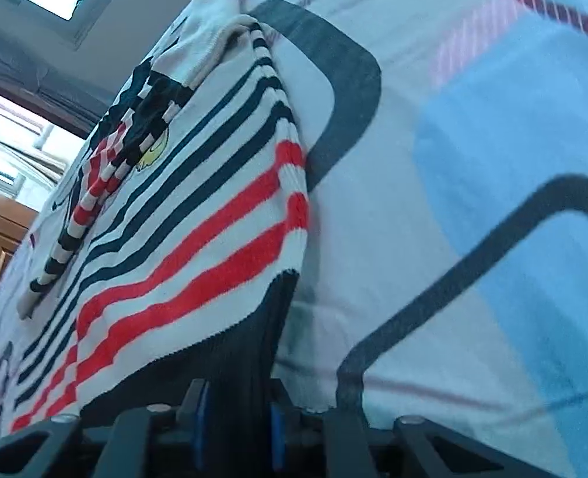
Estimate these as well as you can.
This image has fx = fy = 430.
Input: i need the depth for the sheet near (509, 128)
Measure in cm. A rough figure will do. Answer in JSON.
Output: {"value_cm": 14}
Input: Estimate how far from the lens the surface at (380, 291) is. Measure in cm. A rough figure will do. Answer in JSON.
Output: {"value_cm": 16}
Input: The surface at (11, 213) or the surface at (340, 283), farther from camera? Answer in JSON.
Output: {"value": "surface at (11, 213)"}
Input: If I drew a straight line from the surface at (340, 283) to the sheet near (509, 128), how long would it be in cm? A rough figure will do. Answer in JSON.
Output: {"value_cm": 9}
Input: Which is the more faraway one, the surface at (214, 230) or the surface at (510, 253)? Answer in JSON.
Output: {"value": "surface at (214, 230)"}
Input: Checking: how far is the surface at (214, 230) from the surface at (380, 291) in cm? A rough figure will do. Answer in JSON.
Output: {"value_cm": 12}
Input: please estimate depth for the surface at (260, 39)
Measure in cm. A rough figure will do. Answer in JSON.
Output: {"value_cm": 32}
